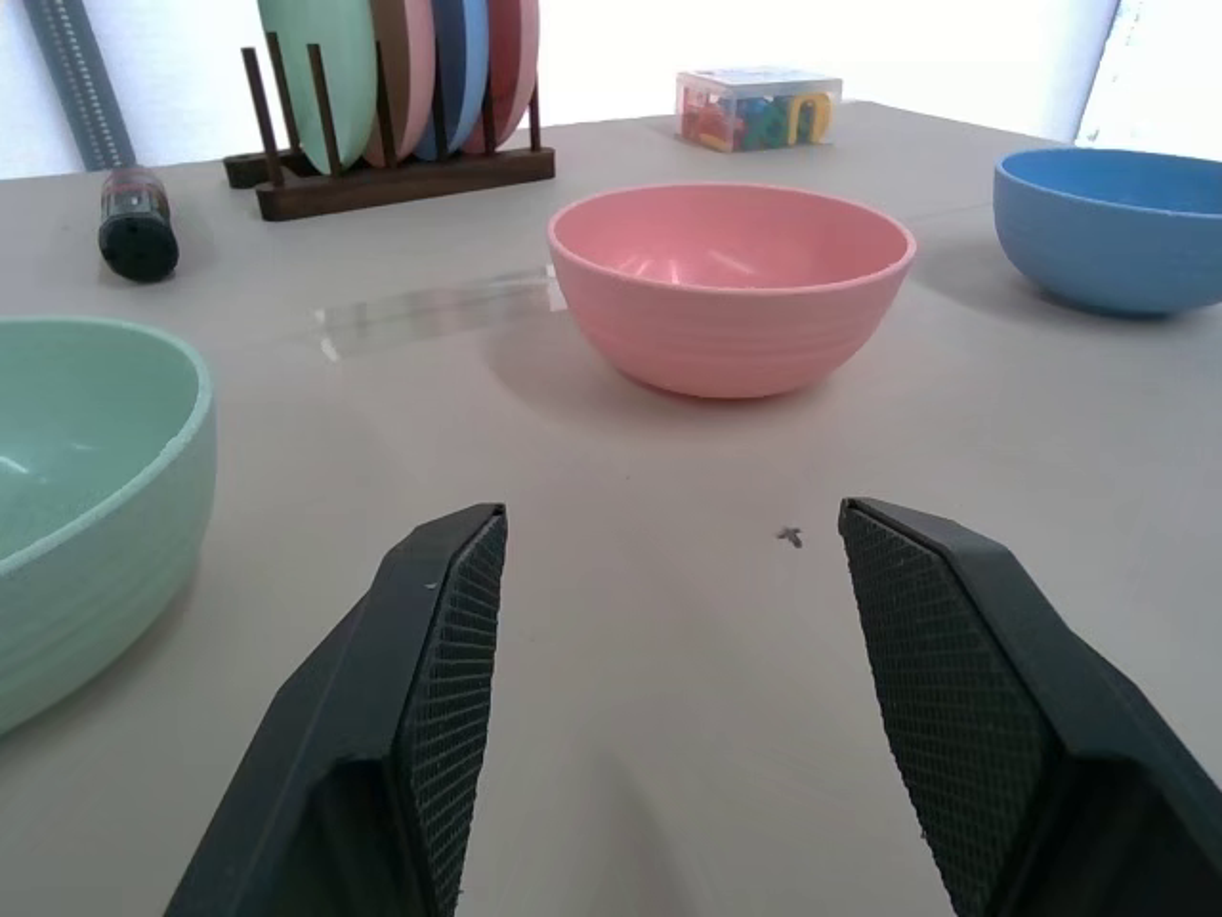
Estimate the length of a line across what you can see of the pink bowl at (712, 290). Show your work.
True span ≈ 11.4 cm
Edge pixels: (562, 290), (896, 290)
Apparent span = 896 - 562 = 334 px
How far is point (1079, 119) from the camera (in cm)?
126.2
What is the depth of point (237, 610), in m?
0.192
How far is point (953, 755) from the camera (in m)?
0.073
